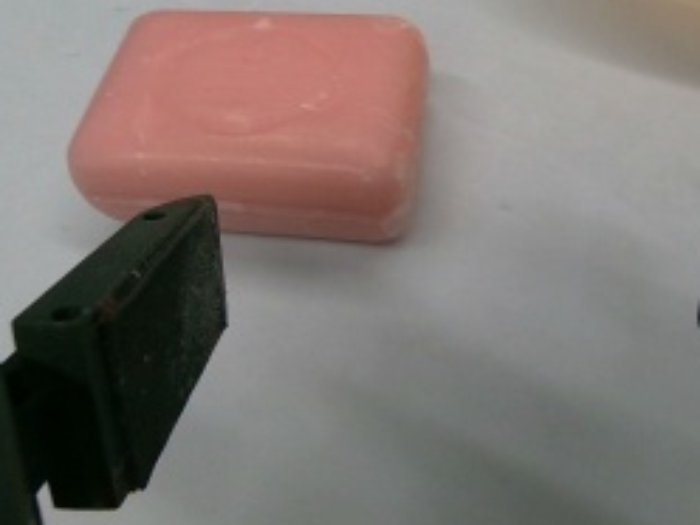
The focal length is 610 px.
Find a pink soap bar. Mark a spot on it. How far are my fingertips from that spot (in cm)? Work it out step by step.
Where the fingertips would meet: at (459, 253), depth ≈ 11.2 cm
Pink soap bar: at (255, 108), depth ≈ 13.4 cm
Forward = object depth - fingertip depth = 13.4 - 11.2 = 2.2 cm
Right of the fingertips ≈ -4.3 cm
Down from the fingertips ≈ -3.0 cm
Straight-line distance = √(forward² + right² + down²) = √(2.2² + (-4.3)² + (-3.0)²) = 5.7 cm
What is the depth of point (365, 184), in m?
0.127
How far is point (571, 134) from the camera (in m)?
0.162
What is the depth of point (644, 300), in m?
0.137
